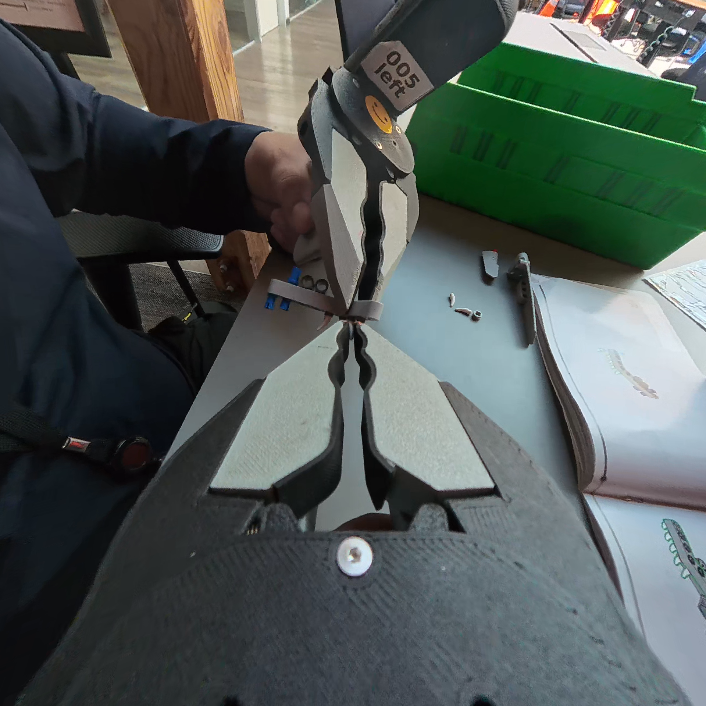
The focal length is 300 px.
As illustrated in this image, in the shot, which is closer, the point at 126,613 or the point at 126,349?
the point at 126,613

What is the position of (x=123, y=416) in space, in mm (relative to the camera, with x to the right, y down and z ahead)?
(-190, 52, 245)

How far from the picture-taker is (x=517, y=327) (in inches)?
9.71

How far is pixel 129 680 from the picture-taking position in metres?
0.038

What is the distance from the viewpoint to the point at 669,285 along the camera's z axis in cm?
29.5

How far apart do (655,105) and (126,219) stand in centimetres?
66.3

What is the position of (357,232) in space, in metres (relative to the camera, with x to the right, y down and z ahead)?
(0.003, -0.063, 0.153)

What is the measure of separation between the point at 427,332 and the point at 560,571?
192mm

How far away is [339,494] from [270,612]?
12.8 cm

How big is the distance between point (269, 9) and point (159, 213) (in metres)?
5.144

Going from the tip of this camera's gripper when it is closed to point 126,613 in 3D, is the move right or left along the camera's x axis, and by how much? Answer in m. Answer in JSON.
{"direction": "left", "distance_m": 0.033}

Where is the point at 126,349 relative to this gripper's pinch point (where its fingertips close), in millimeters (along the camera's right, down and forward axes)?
(-214, 11, 128)

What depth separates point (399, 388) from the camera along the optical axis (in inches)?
3.65

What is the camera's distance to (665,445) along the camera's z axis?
17.7 cm

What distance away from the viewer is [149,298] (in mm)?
1171

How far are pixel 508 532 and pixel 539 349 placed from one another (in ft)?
0.713

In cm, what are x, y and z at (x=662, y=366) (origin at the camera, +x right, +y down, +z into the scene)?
(24.0, 1.1, 23.0)

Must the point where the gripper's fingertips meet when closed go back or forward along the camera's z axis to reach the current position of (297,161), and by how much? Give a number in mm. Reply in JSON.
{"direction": "forward", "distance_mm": 49}

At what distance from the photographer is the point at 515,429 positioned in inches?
7.70

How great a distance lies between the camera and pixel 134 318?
493mm

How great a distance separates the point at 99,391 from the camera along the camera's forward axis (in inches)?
9.19

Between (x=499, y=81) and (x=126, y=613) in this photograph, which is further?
(x=499, y=81)

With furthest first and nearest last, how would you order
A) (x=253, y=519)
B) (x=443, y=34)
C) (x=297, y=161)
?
(x=297, y=161)
(x=443, y=34)
(x=253, y=519)

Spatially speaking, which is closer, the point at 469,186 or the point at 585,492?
the point at 585,492

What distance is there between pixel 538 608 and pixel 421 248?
288 mm

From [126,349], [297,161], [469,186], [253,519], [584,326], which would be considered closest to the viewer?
[253,519]

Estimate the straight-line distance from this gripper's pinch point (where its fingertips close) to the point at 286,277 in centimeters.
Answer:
12.9
